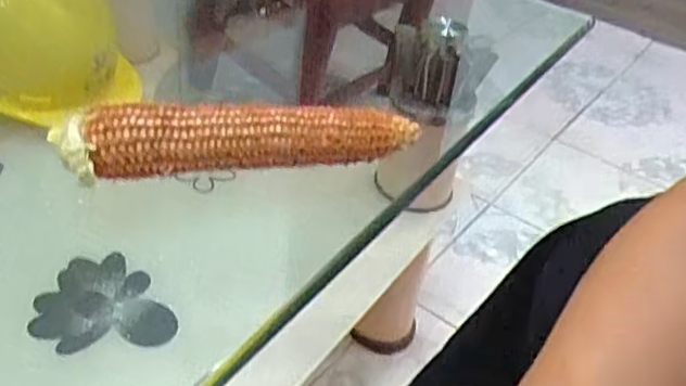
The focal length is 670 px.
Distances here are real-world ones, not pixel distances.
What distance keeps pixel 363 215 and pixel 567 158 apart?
2.610ft

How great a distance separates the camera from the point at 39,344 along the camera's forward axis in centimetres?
55.3

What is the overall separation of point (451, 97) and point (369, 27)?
78.7 centimetres

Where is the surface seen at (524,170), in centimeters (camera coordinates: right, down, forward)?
(36.3, -4.4, 132.8)

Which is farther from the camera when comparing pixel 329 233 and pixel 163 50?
pixel 163 50

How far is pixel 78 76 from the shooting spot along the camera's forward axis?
2.624 ft

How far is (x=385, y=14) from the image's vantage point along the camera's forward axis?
1388 millimetres

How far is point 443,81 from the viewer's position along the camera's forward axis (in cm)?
66.6

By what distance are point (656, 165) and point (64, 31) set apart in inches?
48.93

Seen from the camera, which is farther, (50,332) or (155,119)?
(50,332)

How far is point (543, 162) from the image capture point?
4.481 ft

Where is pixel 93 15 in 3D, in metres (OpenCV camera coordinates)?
(-0.294, -0.210, 0.787)

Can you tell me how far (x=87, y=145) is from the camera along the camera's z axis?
1.221 feet

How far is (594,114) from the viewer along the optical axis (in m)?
1.62

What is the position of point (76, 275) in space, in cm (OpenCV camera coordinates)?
(-24.2, 7.5, 60.5)

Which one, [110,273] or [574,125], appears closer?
[110,273]

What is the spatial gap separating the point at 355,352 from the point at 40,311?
0.43 meters

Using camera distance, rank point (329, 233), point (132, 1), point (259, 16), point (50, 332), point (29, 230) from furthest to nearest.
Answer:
1. point (259, 16)
2. point (132, 1)
3. point (329, 233)
4. point (29, 230)
5. point (50, 332)

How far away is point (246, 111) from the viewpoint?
0.40 meters

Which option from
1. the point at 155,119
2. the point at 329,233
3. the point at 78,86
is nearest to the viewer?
the point at 155,119

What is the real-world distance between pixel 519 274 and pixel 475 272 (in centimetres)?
59.7

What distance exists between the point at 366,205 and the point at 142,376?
30.5cm

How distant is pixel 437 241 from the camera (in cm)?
110.0
